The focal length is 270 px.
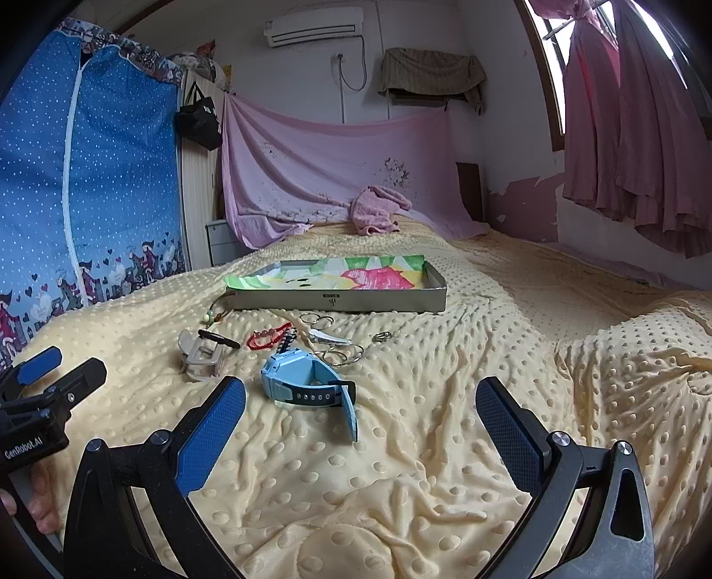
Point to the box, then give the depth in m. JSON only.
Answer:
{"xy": [338, 303], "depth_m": 0.384}

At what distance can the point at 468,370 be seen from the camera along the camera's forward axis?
254 mm

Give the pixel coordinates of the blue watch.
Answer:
(307, 379)

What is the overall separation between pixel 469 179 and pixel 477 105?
61.3cm

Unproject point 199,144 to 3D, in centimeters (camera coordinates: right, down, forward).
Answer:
(-98.9, -97.3, 129.0)

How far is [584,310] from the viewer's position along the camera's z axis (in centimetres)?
47.1

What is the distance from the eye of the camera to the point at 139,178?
808 mm

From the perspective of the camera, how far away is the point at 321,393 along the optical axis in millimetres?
206

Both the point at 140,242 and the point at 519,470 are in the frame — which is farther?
the point at 140,242

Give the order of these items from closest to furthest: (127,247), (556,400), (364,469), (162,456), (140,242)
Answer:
(162,456)
(364,469)
(556,400)
(127,247)
(140,242)

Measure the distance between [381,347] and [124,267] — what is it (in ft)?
3.484

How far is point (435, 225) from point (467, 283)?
1154 mm

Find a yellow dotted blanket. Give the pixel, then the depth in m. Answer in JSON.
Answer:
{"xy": [445, 401], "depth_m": 0.221}

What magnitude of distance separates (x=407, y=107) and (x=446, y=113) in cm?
29.8

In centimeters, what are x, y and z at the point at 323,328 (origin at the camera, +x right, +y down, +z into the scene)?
(-4.4, 3.6, 34.5)

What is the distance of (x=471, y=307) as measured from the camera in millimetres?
390

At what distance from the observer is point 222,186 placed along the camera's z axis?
161.2 cm

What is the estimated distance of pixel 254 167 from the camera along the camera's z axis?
5.271 feet

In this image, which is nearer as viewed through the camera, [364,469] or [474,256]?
[364,469]

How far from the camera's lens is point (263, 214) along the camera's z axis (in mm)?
1499
